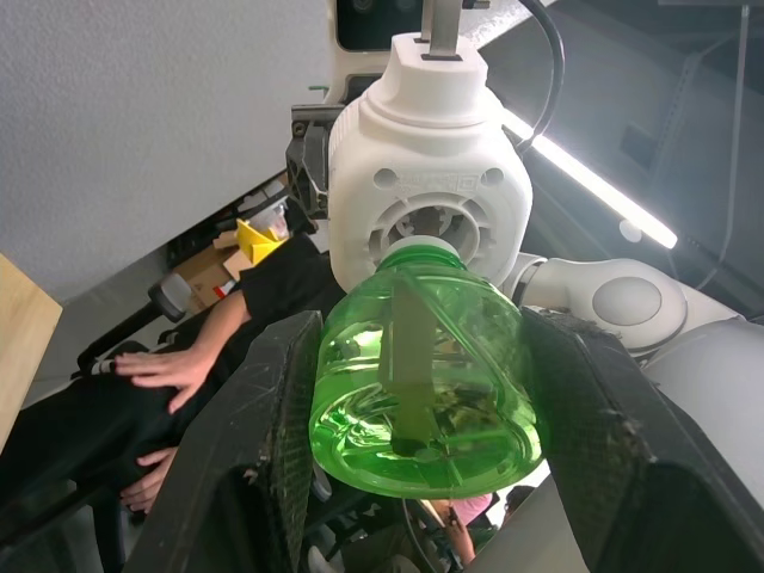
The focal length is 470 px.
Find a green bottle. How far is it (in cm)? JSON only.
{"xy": [423, 414], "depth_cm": 9.0}
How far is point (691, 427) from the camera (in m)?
0.064
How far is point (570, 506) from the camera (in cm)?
7.9
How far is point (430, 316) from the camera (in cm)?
9.2
